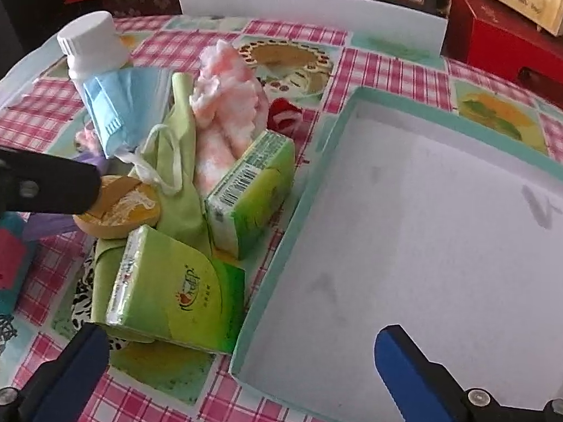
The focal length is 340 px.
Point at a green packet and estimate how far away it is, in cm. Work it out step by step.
Location: (171, 293)
Edge pixels: (167, 341), (194, 248)
Span in the image = sqrt((194 - 167)^2 + (341 - 248)^2) = 97 px
Real span: about 4.5 cm
Distance from the camera = focal length * real span / span in the image = 340 * 4.5 / 97 = 15.8 cm
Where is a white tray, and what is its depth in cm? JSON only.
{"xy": [428, 222], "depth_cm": 19.7}
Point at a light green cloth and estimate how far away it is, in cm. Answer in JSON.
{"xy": [183, 222], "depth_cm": 19.0}
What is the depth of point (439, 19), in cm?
31.2
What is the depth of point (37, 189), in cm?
8.7
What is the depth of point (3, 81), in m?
0.39
